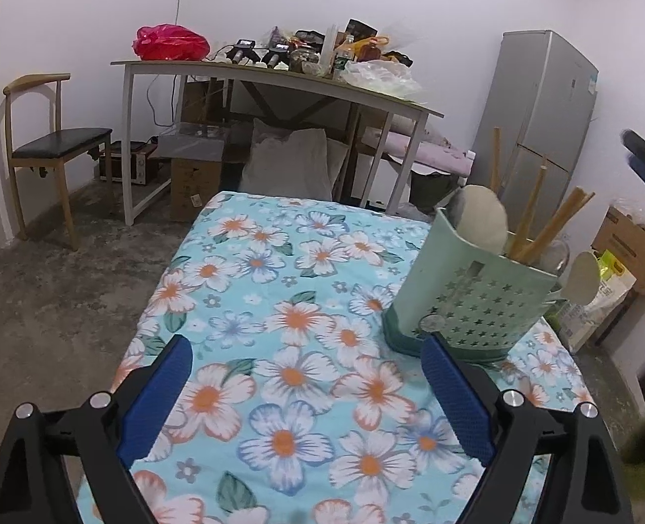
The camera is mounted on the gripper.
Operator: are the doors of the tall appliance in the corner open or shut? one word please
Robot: shut
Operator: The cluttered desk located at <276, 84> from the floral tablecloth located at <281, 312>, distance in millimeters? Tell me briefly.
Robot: ~859mm
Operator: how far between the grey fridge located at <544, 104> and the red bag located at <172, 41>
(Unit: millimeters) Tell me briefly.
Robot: Roughly 2072mm in a straight line.
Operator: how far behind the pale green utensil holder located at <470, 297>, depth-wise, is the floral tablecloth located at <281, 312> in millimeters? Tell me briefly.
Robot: Around 45mm deeper.
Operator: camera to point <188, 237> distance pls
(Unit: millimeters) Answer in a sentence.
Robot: Point <188, 237> sits about 384mm away.
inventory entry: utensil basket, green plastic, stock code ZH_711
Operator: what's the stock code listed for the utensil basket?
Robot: the stock code listed is ZH_711.
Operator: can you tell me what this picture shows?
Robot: a robot's grippers reach over a table with a flowery blue cloth and a green basket of kitchen utensils, with a cluttered desk, a chair and a grey fridge behind.
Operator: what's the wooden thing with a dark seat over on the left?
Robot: a chair
